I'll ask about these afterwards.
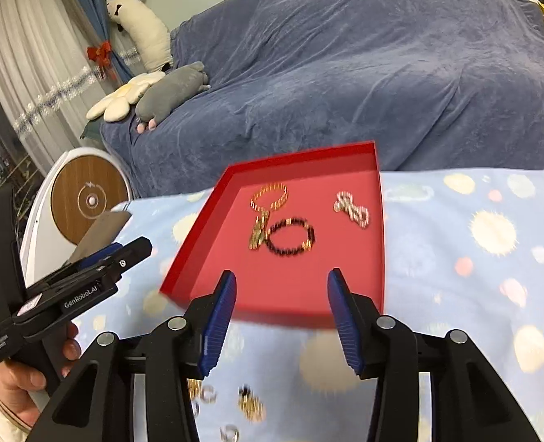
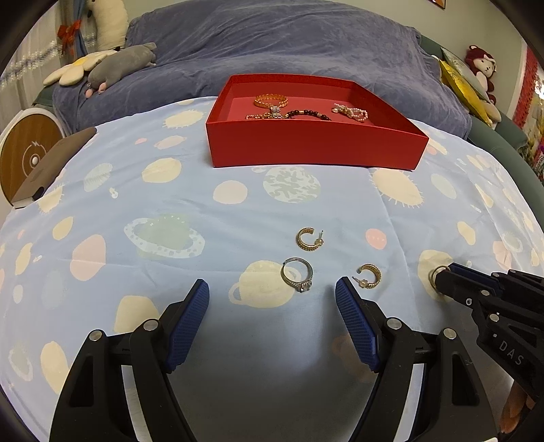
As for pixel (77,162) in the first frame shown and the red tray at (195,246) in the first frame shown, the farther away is pixel (77,162) in the first frame shown.
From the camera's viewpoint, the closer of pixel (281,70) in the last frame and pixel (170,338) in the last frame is pixel (170,338) in the last frame.
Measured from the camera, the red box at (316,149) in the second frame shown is 19 cm away.
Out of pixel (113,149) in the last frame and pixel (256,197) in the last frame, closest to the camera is pixel (256,197) in the last frame.
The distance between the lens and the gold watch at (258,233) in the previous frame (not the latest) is 34 cm.
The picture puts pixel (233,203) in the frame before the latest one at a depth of 41 cm.
